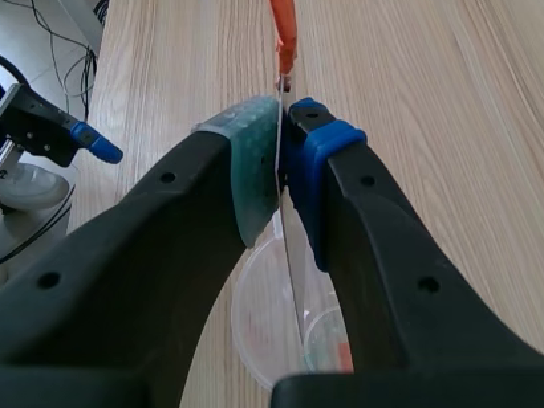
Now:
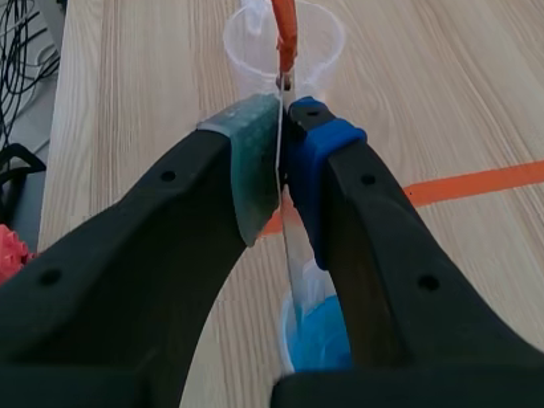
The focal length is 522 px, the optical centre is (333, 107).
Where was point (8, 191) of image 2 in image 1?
hidden
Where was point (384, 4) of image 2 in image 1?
[482, 140]
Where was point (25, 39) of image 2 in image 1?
hidden
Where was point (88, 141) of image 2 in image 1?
hidden
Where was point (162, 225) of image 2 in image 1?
on the gripper
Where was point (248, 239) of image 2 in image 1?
on the gripper
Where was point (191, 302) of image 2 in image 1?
on the gripper
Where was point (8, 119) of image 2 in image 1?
hidden
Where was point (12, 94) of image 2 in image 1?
hidden
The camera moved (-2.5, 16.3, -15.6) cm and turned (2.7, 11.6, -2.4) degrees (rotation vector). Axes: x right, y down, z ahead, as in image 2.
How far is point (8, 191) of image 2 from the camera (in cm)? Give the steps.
In image 1: hidden, so can't triangulate
Estimated depth ~ 66.4 cm
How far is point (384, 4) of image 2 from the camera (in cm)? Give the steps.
In image 1: (482, 140)
Lens distortion: small
With the camera's turn undone = (482, 140) rotated by (-2.7, -11.6, 2.4) degrees = (371, 167)
Disparity in y = 167 - 4 = 163 px
Pixels from centre = 167 - 107 = 60 px
Depth = (focal length * move down - pixels from centre * move ahead) / disparity = (522 * 16.3 - 60 * (-15.6)) / 163 = (8508.6 - (-936)) / 163 = 9444.6 / 163 = 57.9 cm
